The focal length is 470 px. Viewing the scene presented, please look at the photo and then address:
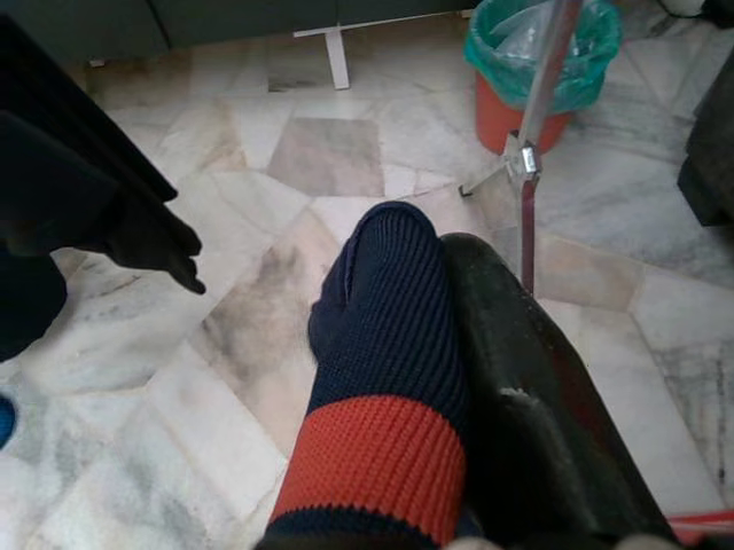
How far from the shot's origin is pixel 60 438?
2.701 feet

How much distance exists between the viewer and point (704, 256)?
898 mm

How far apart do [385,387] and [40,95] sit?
1.918 ft

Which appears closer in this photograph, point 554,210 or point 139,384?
point 139,384

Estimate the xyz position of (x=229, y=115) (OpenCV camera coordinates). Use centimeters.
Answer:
(-37.2, -41.1, 122.6)

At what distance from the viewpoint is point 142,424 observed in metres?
0.819

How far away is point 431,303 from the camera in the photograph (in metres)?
0.067

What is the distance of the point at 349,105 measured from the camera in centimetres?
120.2

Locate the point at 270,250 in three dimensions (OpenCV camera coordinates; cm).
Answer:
(-21.3, -4.0, 98.7)

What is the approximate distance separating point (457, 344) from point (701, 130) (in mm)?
1052

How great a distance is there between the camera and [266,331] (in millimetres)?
888

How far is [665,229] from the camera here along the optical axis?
3.063 feet

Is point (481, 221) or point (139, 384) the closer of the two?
point (139, 384)

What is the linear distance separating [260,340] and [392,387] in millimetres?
856

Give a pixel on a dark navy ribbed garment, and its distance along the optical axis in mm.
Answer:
[383,378], 59 mm

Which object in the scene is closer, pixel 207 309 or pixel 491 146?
pixel 207 309

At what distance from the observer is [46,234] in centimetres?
36.2

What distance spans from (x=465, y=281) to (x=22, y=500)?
1.006m
